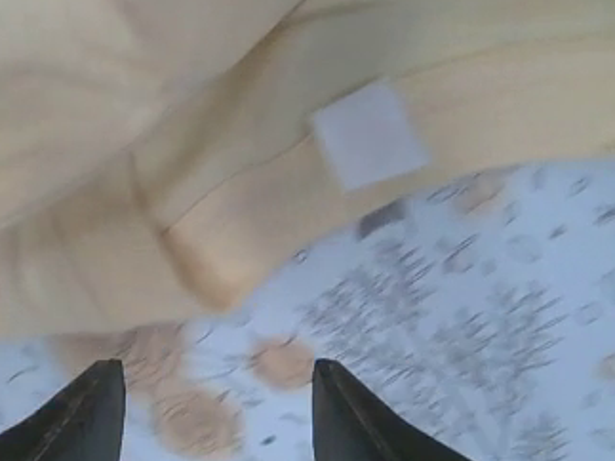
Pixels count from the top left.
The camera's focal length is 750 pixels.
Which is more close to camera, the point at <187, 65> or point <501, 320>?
the point at <187, 65>

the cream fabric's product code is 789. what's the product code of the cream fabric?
the cream fabric's product code is 789.

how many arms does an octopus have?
an octopus has eight arms.

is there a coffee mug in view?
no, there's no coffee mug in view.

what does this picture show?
a blurry close-up of cream-coloured fabric with a small white tag, lying on a pale patterned surface, with two dark gripper fingers at the bottom.

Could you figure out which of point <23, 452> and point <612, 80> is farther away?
The farther one is point <612, 80>.

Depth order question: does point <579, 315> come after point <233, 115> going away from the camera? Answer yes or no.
yes

